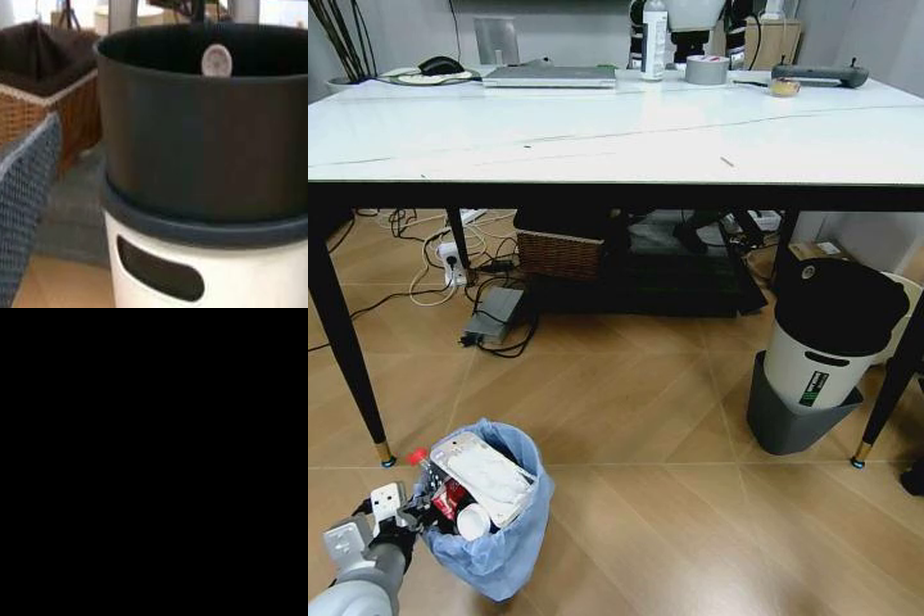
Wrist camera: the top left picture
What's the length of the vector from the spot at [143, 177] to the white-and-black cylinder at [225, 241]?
6.6 centimeters

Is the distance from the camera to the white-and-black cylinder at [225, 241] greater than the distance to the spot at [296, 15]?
No

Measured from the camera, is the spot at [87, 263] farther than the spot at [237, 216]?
Yes

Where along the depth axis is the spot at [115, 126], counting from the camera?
31.7 centimeters

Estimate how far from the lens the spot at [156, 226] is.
29.7 centimeters

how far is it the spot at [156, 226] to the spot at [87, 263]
80.8 centimeters

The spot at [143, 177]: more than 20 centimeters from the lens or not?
Yes

